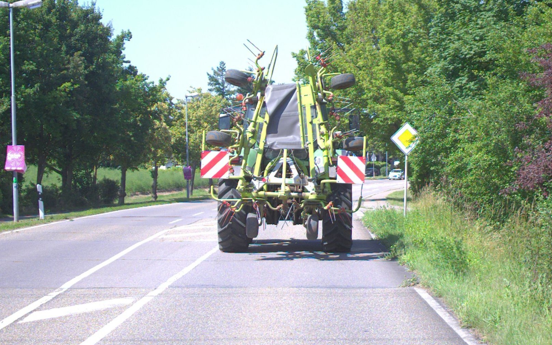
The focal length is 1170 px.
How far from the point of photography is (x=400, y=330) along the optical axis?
34.6ft

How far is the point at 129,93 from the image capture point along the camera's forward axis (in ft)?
197

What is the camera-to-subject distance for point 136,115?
63315 millimetres

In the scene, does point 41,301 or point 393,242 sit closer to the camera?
point 41,301

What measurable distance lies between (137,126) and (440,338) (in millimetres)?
54444

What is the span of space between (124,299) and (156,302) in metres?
0.49

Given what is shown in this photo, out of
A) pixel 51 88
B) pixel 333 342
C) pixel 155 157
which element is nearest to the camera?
pixel 333 342

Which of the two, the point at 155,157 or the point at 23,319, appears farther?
the point at 155,157

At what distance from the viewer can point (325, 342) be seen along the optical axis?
32.3ft

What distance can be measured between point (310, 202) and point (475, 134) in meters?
4.75

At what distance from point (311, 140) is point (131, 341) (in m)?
7.75

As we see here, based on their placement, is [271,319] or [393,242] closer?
[271,319]

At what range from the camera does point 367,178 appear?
1725 cm

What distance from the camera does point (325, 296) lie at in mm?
13169

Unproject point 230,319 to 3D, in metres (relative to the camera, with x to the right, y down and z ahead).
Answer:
(-0.44, 1.41, 11.24)

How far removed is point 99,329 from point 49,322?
0.73 meters

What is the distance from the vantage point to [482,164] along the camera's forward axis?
21.3 metres

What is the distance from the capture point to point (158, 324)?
11.0m

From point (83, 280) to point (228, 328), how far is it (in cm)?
473

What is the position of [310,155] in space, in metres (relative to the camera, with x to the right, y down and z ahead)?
(0.59, -0.28, 19.79)

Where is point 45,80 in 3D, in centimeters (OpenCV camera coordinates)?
(-1026, -406, 5211)

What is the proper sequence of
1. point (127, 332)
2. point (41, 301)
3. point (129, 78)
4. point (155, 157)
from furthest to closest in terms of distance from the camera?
point (155, 157) → point (129, 78) → point (41, 301) → point (127, 332)

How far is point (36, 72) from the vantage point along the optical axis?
5240cm
